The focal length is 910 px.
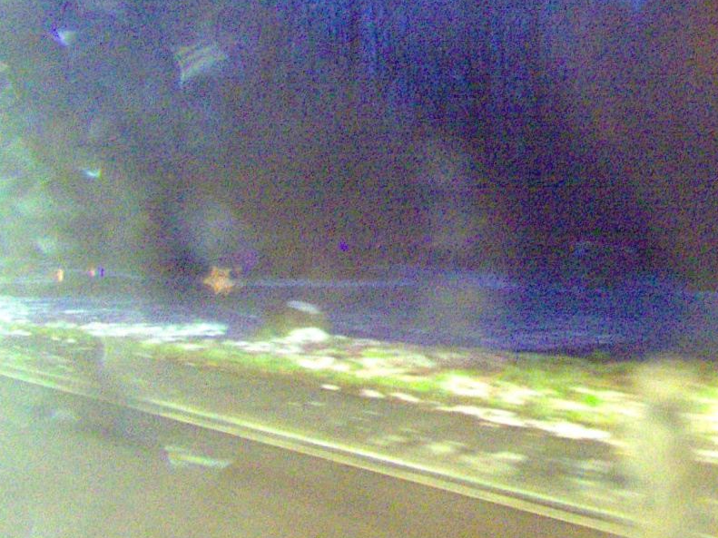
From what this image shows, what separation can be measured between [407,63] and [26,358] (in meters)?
48.6

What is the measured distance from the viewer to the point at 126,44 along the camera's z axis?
72904 mm

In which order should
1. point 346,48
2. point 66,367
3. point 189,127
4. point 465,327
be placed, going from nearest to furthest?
1. point 66,367
2. point 465,327
3. point 346,48
4. point 189,127

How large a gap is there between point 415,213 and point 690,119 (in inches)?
912

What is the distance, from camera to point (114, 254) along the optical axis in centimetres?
4905

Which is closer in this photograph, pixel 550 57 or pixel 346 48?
pixel 550 57

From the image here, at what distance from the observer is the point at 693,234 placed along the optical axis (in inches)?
1814

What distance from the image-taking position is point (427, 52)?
53.4 m

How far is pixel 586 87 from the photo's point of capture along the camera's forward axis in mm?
49388

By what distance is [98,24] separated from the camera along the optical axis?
239ft

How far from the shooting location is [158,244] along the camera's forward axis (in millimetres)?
45964

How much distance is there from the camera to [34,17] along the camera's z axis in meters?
34.7

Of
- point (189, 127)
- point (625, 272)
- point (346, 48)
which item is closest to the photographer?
point (625, 272)

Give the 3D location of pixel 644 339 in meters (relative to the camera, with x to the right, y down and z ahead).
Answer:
(4.82, 1.18, 14.91)

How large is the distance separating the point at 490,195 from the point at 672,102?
45.3 feet

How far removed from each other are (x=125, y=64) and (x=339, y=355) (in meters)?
62.1

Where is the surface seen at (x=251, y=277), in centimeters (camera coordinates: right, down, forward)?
(-429, 30, 3898)

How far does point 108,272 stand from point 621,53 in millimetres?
31083

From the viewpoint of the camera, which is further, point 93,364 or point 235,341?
point 235,341

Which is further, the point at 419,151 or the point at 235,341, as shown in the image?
the point at 419,151

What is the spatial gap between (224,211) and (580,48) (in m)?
21.6

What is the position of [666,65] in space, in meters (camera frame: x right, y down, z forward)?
(17.84, -11.47, 50.19)

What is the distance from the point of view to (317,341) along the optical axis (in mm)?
12770
